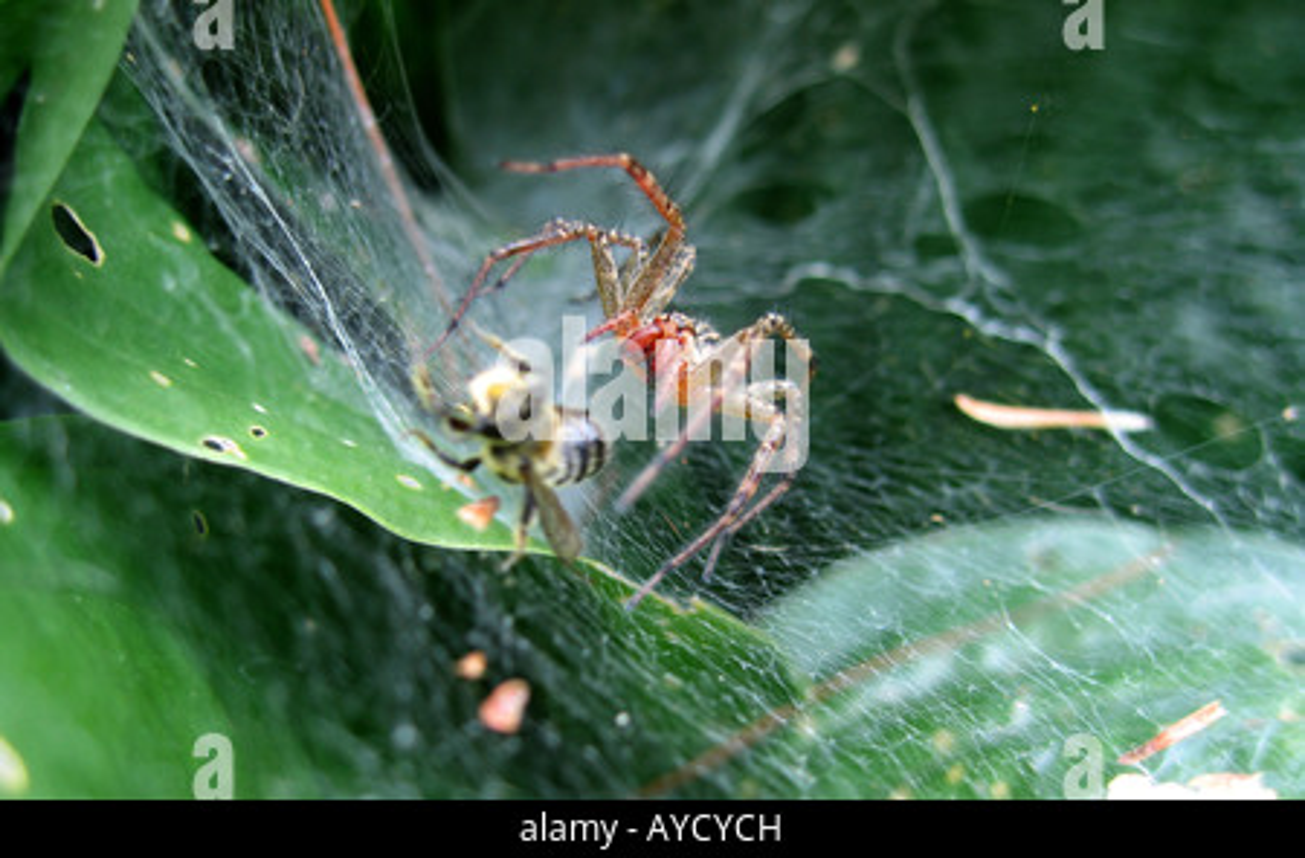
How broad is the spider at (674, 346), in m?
0.024 m
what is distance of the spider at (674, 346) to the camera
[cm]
8.9 cm
